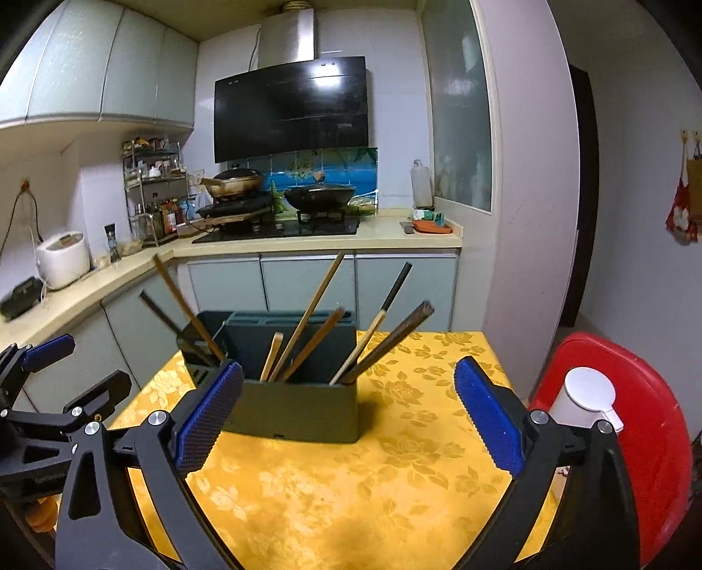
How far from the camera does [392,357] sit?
1.590 ft

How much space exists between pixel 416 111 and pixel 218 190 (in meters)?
1.09

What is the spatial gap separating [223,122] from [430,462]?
1616 mm

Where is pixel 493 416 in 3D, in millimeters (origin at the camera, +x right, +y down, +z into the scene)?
(49, 44, 75)

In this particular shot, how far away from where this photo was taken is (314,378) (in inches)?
12.45

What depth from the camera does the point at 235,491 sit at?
0.23 meters

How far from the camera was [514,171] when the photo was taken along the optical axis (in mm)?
558

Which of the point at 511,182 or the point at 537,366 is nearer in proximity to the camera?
the point at 511,182

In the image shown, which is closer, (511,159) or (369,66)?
(511,159)

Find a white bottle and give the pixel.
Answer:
(583,394)

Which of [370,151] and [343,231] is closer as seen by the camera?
[343,231]

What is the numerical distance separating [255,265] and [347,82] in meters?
1.00

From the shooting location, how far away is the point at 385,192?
1391mm

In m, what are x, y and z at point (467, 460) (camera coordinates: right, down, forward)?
(0.151, 0.217, 0.266)

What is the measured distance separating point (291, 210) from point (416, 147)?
2.563ft

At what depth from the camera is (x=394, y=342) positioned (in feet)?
0.73

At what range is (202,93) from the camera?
1.18 m

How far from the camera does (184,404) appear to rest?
0.07m
